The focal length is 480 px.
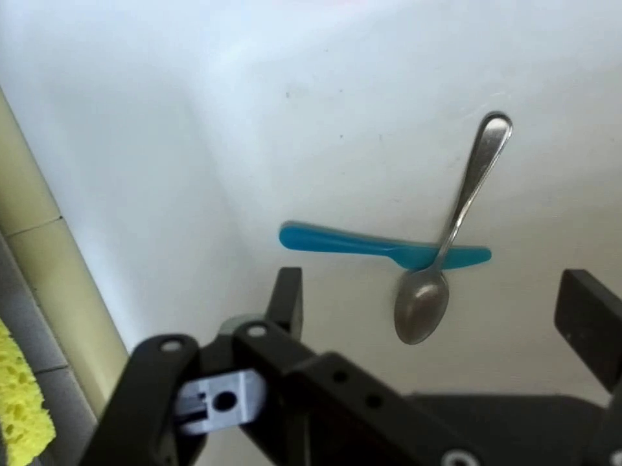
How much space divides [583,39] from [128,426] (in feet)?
1.205

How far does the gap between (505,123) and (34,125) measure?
11.97 inches

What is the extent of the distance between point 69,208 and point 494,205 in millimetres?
294

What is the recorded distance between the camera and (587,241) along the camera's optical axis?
0.364 m

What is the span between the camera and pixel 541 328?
0.392 m

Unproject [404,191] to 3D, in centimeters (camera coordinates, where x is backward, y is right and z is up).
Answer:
(-37.8, 7.5, 3.3)

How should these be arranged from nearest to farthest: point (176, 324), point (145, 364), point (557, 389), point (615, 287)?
1. point (145, 364)
2. point (176, 324)
3. point (615, 287)
4. point (557, 389)

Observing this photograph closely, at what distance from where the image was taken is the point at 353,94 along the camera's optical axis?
14.20 inches

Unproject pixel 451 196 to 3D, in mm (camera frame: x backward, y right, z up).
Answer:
(-372, 112, 29)

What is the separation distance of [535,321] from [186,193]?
0.299 m

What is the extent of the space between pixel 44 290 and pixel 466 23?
31.5 cm

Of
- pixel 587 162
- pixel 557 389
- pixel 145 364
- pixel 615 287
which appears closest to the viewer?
pixel 145 364

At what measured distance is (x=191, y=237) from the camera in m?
0.335

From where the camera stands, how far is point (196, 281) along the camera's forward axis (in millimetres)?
330

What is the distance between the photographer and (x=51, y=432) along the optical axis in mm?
194

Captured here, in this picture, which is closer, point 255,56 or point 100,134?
point 100,134

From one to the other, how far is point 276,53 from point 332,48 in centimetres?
4.2

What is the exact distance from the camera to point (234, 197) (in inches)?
15.21

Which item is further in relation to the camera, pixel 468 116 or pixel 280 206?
pixel 280 206

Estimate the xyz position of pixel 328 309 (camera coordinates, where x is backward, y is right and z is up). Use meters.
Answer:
(-0.420, 0.016, -0.067)

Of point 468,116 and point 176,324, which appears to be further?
point 468,116

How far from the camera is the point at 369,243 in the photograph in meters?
0.394

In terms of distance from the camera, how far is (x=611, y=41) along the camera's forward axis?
12.61 inches
